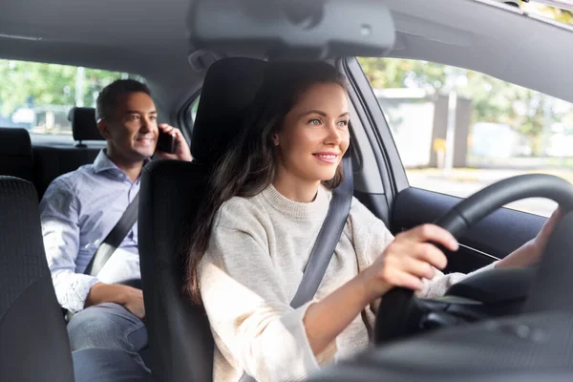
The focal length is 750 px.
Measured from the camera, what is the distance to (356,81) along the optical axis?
80.7 inches

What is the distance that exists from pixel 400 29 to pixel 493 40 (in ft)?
0.54

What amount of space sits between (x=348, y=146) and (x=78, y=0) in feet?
2.48

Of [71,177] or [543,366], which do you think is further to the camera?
[71,177]

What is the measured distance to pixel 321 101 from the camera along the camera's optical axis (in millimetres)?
1522

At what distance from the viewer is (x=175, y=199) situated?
1.69 m

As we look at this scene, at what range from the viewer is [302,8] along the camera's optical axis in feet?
4.84

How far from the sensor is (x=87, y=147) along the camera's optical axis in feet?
12.2

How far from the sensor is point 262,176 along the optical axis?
1.61m

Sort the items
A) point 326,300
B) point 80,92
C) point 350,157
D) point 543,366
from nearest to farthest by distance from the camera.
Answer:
point 543,366 → point 326,300 → point 350,157 → point 80,92

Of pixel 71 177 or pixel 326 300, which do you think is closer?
pixel 326 300

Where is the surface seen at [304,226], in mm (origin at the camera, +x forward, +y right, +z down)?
(1604, 38, 77)

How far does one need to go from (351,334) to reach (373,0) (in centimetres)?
57

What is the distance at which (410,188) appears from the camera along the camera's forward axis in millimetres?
2291

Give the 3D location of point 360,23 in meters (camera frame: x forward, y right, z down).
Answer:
(1.39, 0.14, -0.31)

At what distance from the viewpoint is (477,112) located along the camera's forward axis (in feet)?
5.69

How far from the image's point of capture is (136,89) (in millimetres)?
2955

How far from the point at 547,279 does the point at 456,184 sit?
886 mm

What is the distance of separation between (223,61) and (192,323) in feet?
1.98

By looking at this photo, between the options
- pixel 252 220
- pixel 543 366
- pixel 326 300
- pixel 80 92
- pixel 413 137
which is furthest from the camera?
pixel 80 92

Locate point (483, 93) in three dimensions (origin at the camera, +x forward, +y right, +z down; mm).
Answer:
(1597, 420, -208)

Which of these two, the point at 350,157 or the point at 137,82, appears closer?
the point at 350,157

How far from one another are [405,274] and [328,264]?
50 cm
